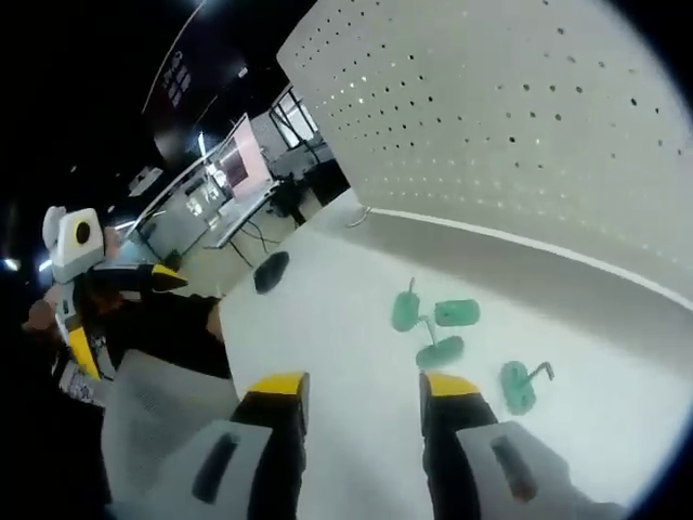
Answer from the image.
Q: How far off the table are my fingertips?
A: 3.0 inches
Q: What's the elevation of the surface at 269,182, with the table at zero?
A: 5.1 inches
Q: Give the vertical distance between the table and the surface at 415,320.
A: 0.0 inches
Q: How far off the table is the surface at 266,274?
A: 0.6 inches
